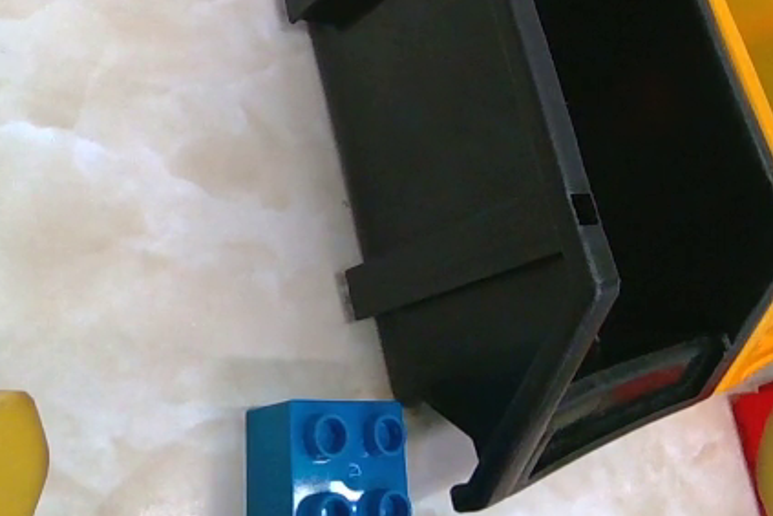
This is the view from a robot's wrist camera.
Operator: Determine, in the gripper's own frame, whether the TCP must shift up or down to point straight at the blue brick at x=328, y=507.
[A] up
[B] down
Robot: [B]
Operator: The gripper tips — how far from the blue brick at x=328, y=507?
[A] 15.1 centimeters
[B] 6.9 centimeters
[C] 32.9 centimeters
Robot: [B]
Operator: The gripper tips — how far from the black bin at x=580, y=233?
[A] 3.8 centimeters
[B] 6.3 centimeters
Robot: [B]
